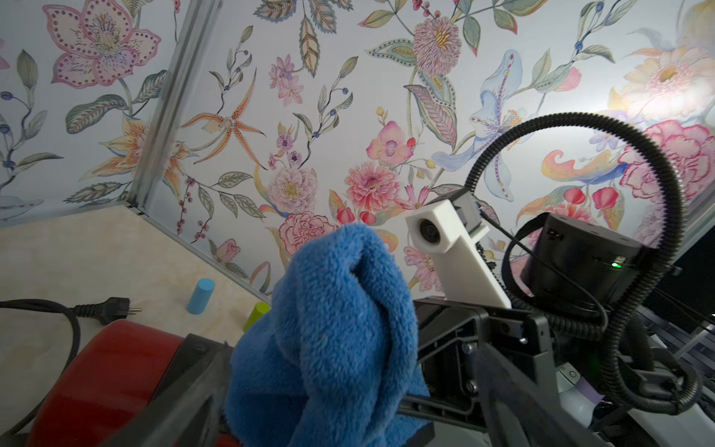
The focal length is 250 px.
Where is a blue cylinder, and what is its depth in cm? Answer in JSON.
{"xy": [205, 286], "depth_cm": 44.8}
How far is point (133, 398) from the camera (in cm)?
17.1
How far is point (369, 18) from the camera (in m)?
0.495
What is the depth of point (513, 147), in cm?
51.2
